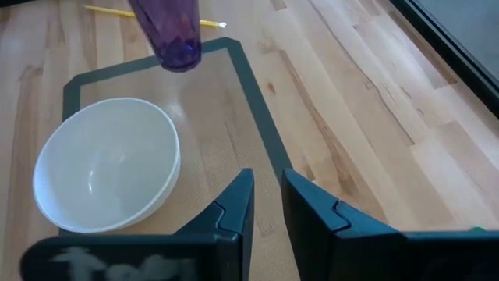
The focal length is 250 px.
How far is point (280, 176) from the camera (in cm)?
32.1
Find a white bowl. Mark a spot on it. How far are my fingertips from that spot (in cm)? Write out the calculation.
Where the fingertips would meet: at (272, 182), depth ≈ 10.9 cm
White bowl: at (107, 165), depth ≈ 31.9 cm
Ahead = object depth − fingertip depth = 31.9 − 10.9 = 21.0 cm
Right of the fingertips ≈ -18.8 cm
Down from the fingertips ≈ 1.5 cm
Straight-line distance = √(ahead² + right² + down²) = √(21.0² + (-18.8)² + 1.5²) = 28.2 cm
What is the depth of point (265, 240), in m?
0.287
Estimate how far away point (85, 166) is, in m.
0.301
